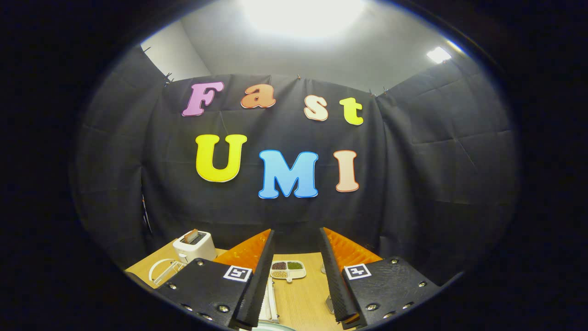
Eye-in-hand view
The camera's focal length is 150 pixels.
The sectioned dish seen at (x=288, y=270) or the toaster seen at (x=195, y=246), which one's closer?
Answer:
the toaster
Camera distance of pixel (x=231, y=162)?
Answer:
about 78.3 cm
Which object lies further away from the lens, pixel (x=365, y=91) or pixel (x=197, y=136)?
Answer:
pixel (x=365, y=91)
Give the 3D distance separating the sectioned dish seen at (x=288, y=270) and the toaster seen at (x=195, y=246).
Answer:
about 41.4 cm
